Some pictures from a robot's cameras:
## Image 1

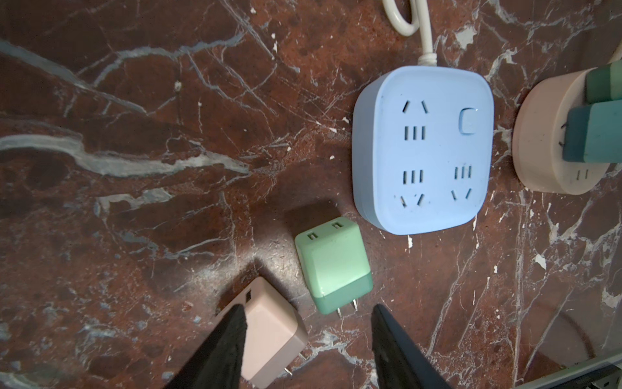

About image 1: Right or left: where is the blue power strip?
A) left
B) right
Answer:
B
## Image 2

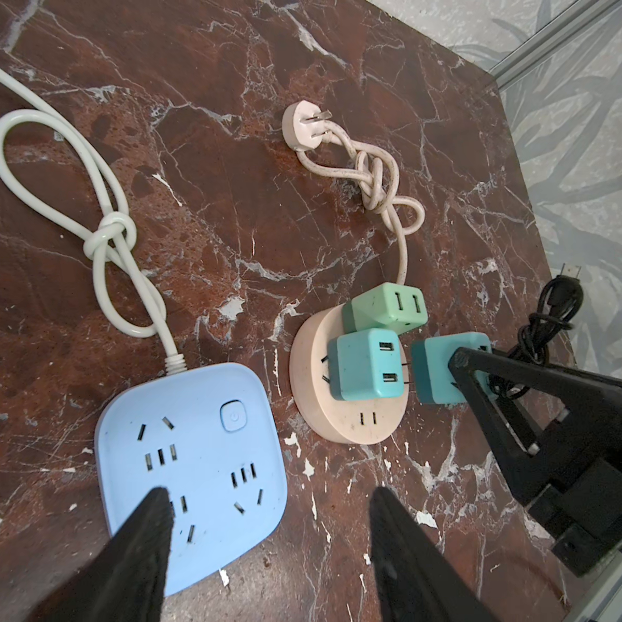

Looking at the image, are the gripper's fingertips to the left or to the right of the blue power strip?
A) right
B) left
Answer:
A
